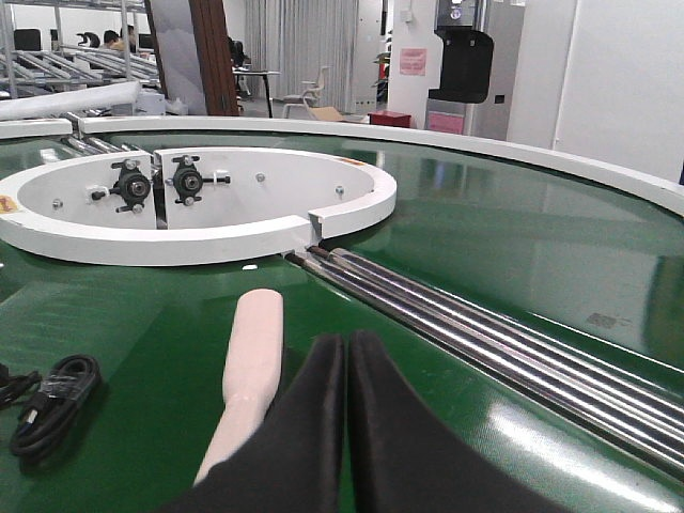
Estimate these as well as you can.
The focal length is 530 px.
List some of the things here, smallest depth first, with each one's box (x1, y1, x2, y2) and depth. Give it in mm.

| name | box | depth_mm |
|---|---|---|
| pink elongated block | [195, 289, 283, 484] | 336 |
| black coiled cable | [11, 355, 100, 463] | 353 |
| metal rod | [299, 258, 684, 476] | 425 |
| metal rod | [327, 249, 684, 438] | 449 |
| white curved plastic frame | [0, 149, 397, 266] | 897 |

